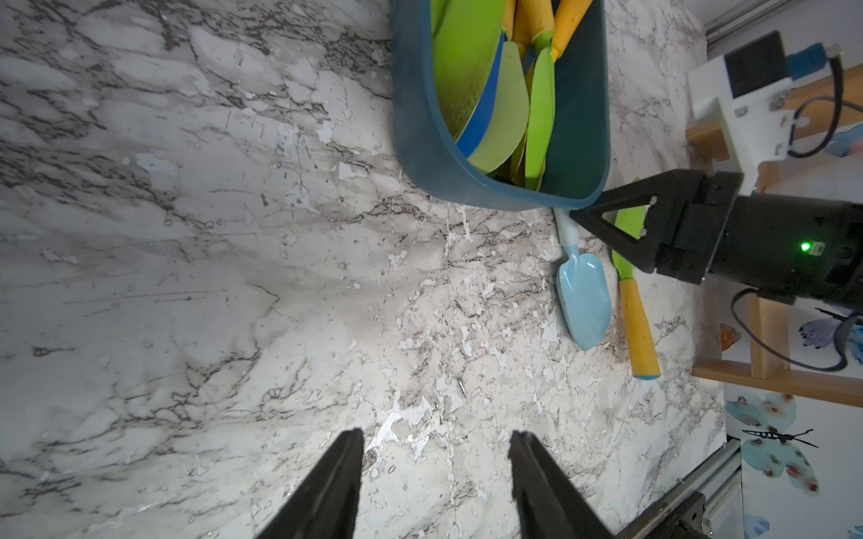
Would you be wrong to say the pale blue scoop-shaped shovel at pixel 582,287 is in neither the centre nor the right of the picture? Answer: yes
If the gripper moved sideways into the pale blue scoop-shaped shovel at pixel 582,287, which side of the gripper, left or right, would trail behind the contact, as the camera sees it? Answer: left
